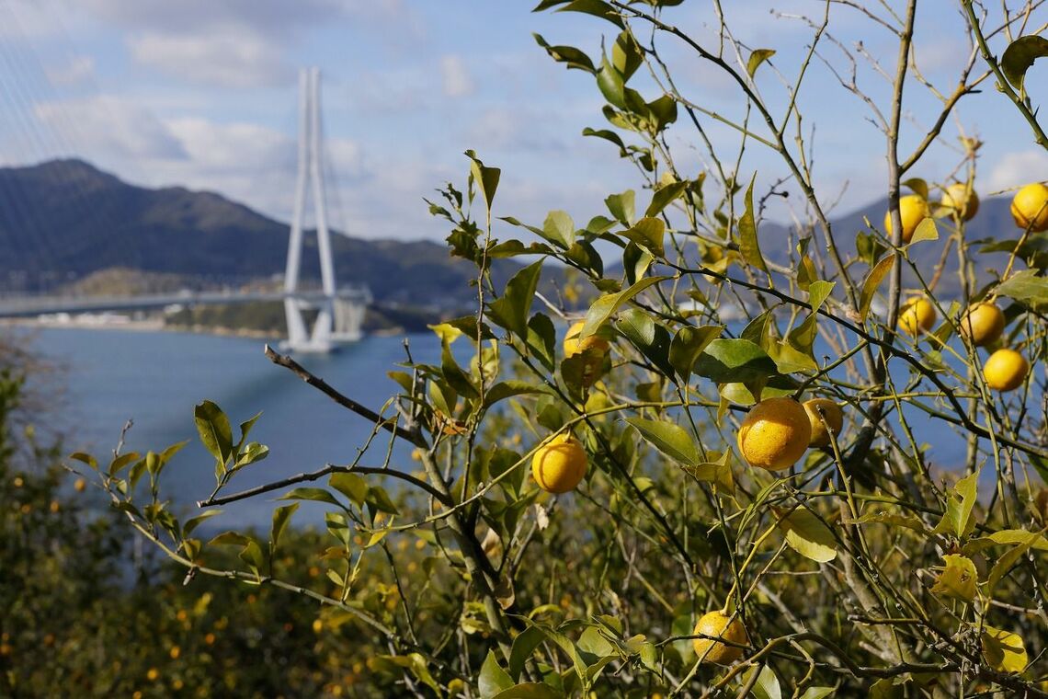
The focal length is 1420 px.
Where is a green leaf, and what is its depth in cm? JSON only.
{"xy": [750, 233], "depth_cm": 118.9}
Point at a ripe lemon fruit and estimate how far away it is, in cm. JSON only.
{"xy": [775, 434], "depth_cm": 114.7}
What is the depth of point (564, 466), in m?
1.35
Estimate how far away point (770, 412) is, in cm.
115.0
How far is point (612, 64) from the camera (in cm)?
163.5
